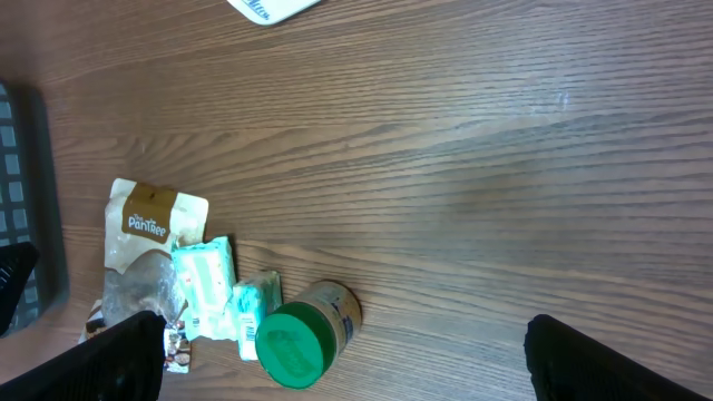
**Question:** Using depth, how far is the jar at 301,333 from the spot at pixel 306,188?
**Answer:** 0.14 metres

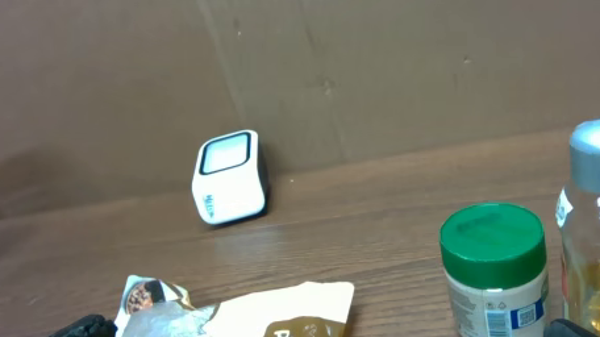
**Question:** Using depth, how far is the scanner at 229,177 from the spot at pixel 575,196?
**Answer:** 0.42 metres

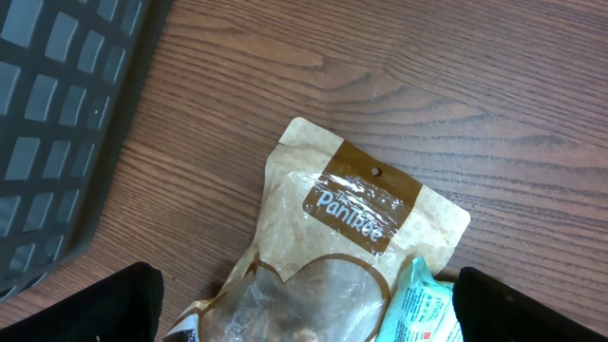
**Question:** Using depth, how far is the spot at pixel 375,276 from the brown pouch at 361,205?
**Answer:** 0.05 metres

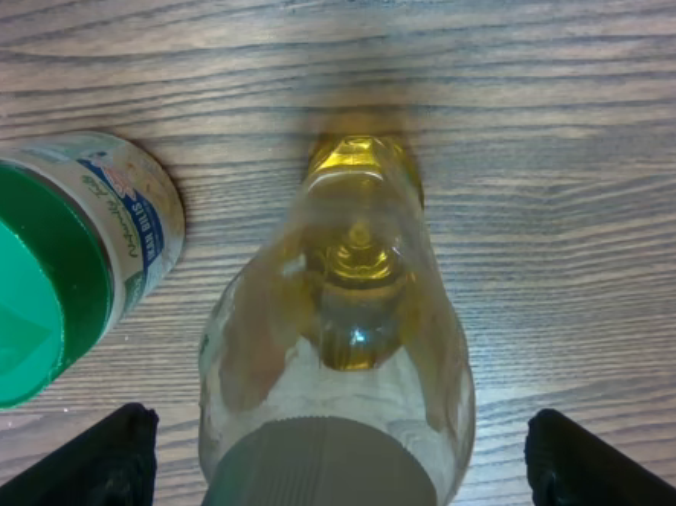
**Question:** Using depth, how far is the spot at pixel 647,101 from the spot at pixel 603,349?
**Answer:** 0.10 metres

